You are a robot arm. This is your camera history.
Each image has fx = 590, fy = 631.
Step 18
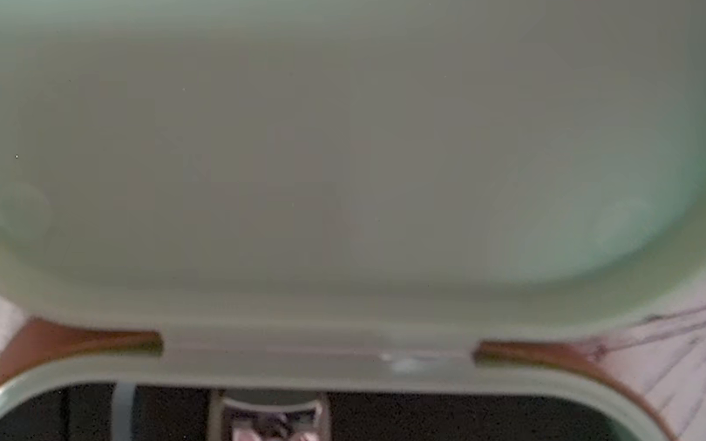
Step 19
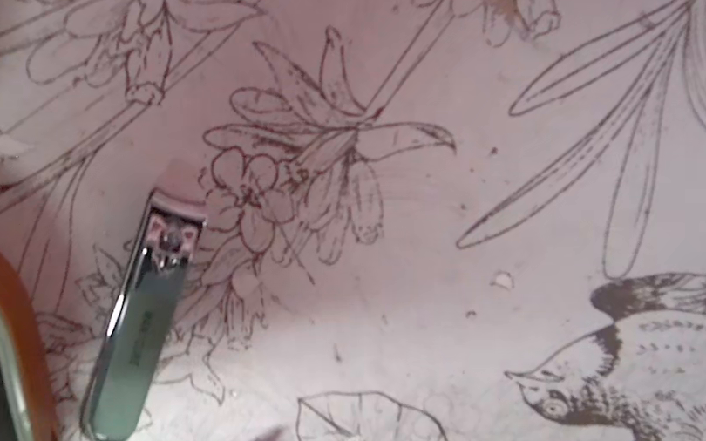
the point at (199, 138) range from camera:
12 cm
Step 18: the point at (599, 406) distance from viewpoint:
9 cm
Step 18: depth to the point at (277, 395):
8 cm
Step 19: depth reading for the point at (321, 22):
13 cm
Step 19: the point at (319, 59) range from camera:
13 cm
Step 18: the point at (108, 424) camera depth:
8 cm
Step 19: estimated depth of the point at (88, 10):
11 cm
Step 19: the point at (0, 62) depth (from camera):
10 cm
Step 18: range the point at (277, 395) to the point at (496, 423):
3 cm
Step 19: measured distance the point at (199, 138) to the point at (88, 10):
3 cm
